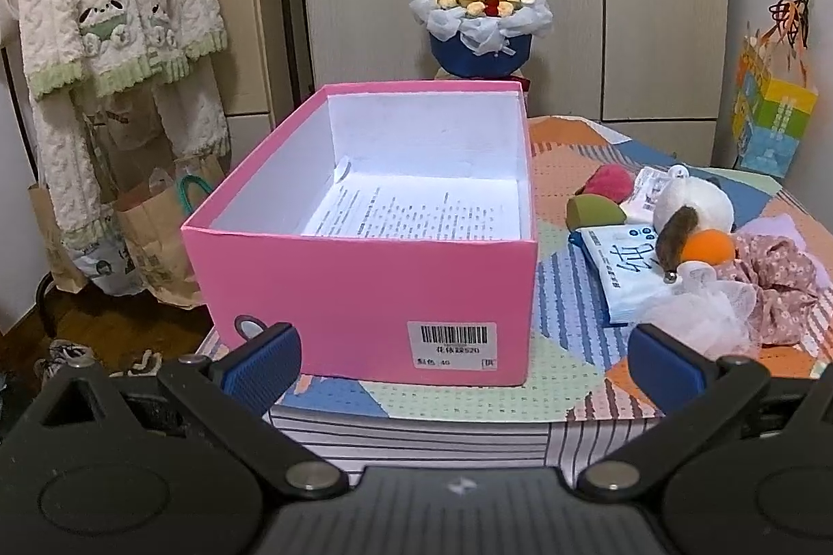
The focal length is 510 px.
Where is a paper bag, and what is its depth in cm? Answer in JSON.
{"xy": [68, 278], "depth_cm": 116.3}
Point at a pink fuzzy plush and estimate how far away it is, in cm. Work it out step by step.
Pixel: (615, 183)
Opposite edges: (591, 176), (633, 188)
Size in pixels = √((633 - 591)² + (188 - 176)²) = 44 px
True size ≈ 4.3 cm
Distance = focal length · true size / size in pixels = 510 · 4.3 / 44 = 49.8 cm
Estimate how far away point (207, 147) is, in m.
1.252
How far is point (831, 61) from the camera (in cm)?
72.8
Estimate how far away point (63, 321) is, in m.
1.246
